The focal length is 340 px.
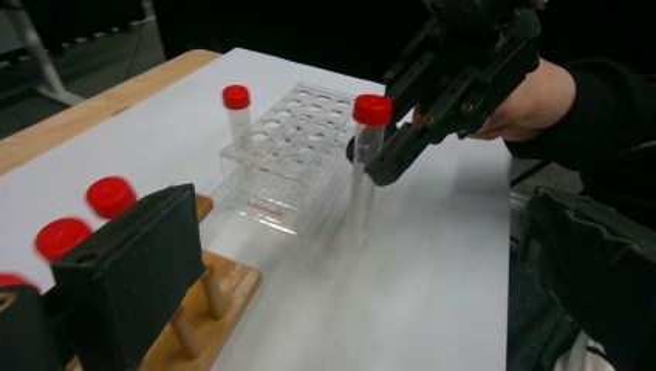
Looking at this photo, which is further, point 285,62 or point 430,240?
point 285,62

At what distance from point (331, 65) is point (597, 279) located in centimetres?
117.4

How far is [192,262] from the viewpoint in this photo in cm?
8.2

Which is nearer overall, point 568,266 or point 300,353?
point 568,266

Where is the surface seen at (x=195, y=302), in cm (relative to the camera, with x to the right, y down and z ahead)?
(-9.8, 8.6, 24.8)

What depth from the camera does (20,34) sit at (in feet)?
4.430

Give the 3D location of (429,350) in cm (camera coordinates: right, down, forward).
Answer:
(7.6, 12.2, 24.9)

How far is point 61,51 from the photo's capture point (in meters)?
1.929

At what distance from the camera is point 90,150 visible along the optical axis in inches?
15.22

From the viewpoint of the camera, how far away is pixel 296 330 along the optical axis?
0.836 feet

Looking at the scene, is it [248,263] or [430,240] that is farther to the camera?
[430,240]

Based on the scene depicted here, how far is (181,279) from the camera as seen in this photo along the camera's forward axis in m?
0.078

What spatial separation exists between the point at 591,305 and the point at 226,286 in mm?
239

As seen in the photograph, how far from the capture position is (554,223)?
0.077m

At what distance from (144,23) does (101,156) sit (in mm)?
2508

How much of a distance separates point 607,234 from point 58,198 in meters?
0.417

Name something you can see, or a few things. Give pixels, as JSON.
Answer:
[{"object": "clear rack", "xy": [297, 132]}]

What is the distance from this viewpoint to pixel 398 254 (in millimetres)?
314
